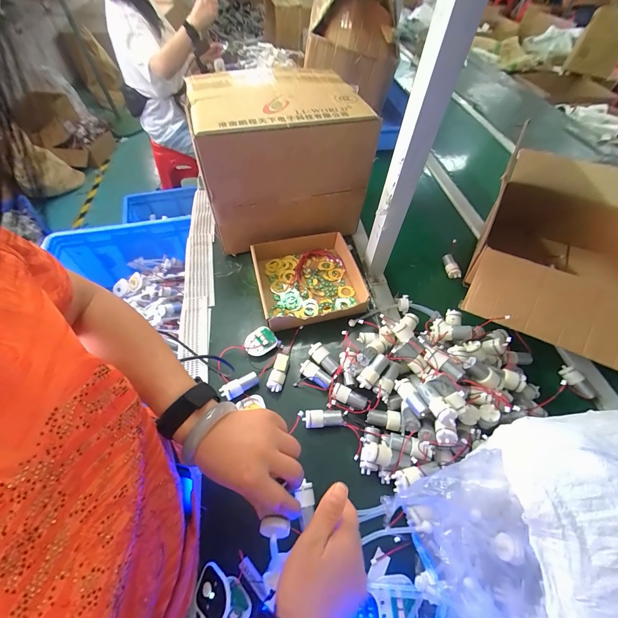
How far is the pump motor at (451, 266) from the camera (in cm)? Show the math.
Opposite edges: (446, 254), (456, 279)
Physical size ≈ 6.6 cm
Size in the image = √((456 - 446)² + (279 - 254)²) = 27 px
Focal length ≈ 290 px
Distance = focal length · physical size / size in the image = 290 · 6.6 / 27 = 70.9 cm
